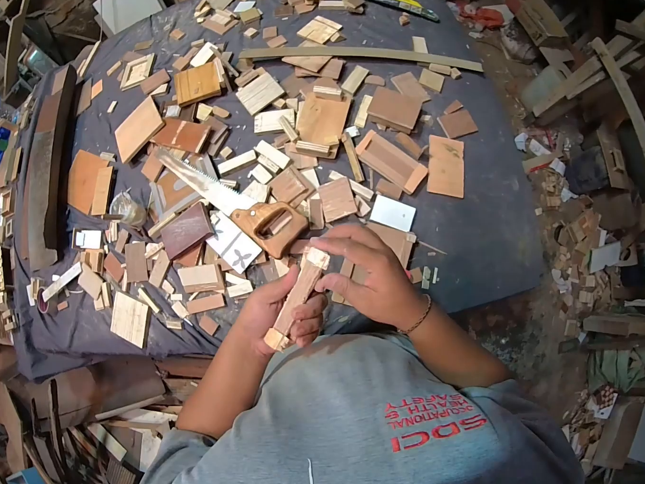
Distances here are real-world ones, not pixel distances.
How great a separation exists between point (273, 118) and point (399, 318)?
0.529 m

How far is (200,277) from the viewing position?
58.7cm

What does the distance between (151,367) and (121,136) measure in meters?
1.006

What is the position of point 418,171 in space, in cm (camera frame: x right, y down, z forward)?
(21.0, -15.5, 60.5)

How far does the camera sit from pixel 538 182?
4.376 feet

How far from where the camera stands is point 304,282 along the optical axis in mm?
323

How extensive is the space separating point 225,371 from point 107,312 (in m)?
0.537

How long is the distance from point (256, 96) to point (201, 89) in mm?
146

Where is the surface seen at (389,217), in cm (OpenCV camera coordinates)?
(14.2, -5.2, 61.0)

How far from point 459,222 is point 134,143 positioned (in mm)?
820

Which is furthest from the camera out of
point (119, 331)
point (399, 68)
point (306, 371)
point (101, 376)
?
point (101, 376)

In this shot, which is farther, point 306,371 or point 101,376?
point 101,376

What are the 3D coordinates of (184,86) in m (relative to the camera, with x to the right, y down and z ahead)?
(-0.352, -0.402, 0.616)

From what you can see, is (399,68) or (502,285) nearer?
(502,285)

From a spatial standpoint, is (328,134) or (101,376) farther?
(101,376)

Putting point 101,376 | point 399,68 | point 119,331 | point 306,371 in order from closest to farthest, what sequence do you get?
point 306,371 < point 119,331 < point 399,68 < point 101,376

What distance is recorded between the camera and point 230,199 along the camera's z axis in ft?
1.967

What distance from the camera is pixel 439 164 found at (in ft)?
2.020

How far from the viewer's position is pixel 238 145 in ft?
2.107

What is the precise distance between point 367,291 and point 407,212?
34.7cm

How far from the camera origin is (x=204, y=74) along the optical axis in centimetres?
62.8

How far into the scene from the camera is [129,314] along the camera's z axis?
0.594 m

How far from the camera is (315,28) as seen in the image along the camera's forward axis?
26.14 inches
